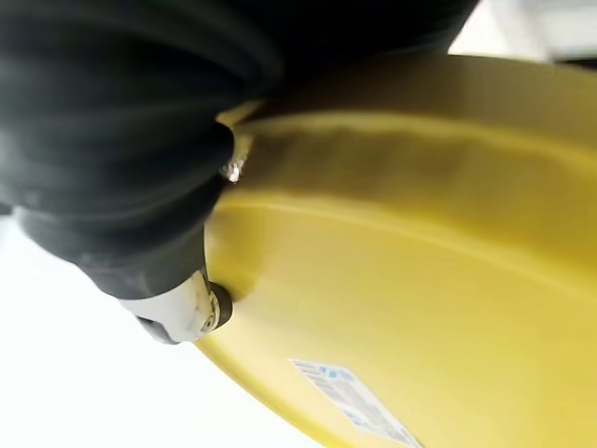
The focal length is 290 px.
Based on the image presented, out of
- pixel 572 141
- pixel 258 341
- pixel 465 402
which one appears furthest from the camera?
pixel 258 341

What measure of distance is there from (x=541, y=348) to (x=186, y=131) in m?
0.092

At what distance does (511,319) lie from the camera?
0.066m

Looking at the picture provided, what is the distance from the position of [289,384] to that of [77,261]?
5.25 inches

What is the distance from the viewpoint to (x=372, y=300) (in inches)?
3.31

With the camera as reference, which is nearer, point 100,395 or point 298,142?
point 298,142

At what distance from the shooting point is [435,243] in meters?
0.053

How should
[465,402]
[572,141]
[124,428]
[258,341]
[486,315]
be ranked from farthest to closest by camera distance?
[124,428] > [258,341] > [465,402] > [486,315] > [572,141]

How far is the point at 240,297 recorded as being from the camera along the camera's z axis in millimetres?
120

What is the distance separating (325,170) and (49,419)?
1154mm

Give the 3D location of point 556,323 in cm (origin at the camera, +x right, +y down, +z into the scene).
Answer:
(5.6, 1.7, 5.9)

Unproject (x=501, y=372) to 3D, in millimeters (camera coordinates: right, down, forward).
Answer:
(61, 37, 81)

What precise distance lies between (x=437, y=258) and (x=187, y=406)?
877 millimetres

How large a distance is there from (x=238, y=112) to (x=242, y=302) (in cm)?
7.5

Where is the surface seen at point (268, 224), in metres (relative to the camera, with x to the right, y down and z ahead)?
(-0.004, -0.004, 0.080)

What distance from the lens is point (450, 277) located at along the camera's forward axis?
6.5cm

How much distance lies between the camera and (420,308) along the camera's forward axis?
3.08 inches

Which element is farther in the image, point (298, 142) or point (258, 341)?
point (258, 341)

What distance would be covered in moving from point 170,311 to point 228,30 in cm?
7.8

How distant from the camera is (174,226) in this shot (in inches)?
2.69

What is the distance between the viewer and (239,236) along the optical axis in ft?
0.304

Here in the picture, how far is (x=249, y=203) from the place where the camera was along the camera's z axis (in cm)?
7.3

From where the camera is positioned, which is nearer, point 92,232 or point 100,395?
point 92,232
